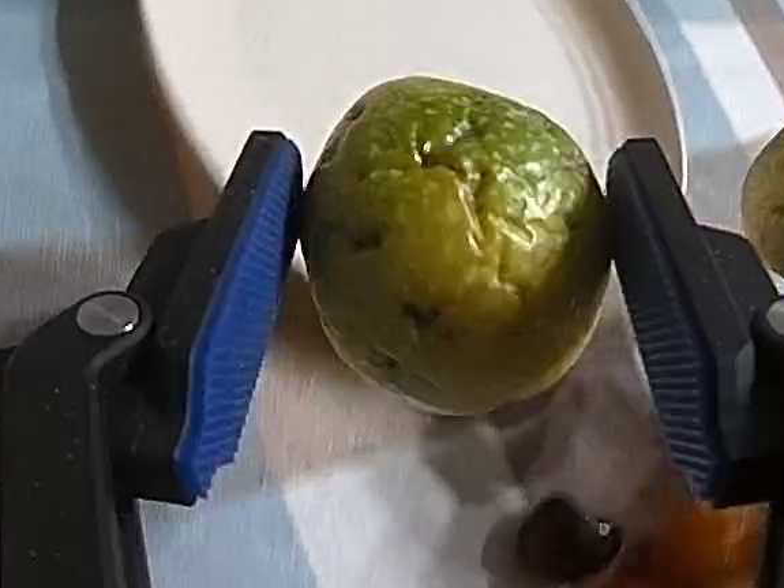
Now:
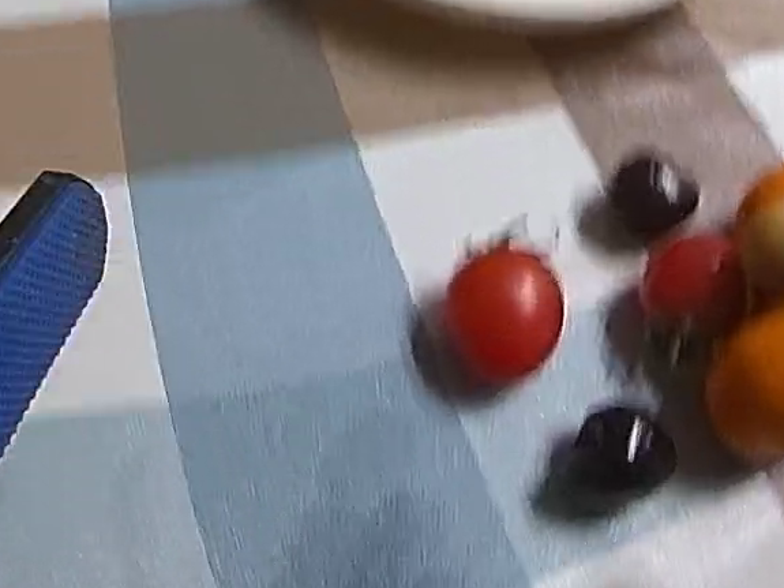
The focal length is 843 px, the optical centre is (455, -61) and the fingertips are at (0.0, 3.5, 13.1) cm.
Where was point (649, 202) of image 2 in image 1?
[574, 552]
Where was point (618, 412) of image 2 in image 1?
out of view
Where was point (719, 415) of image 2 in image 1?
out of view
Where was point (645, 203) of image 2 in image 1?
[569, 552]
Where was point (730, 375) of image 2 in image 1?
out of view
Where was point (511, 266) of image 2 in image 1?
out of view
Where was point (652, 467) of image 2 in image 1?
out of view
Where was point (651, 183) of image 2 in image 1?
[577, 535]
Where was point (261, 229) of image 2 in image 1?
[180, 584]
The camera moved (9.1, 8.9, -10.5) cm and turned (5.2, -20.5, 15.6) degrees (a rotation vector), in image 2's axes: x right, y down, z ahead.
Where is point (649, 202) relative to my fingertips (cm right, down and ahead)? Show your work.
Same point in image 1: (574, 552)
Lens distortion: too large to triangulate
Depth by eye ~ 24.8 cm
Right of the camera ~ 6.1 cm
Down from the camera ~ 8.2 cm
From the fingertips = (right, down, depth) - fingertips = (6.1, 8.2, 24.8) - (0.0, 3.5, 13.1) = (6.1, 4.7, 11.7) cm
Between the fingers? no
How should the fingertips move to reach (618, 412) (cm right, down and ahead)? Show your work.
Same point in image 1: out of view, so can't triangulate
Depth by eye ~ 19.1 cm
Right of the camera ~ 4.3 cm
Down from the camera ~ 12.3 cm
From the fingertips = (right, down, depth) - fingertips = (4.3, 12.3, 19.1) - (0.0, 3.5, 13.1) = (4.3, 8.8, 6.0) cm
Between the fingers? no
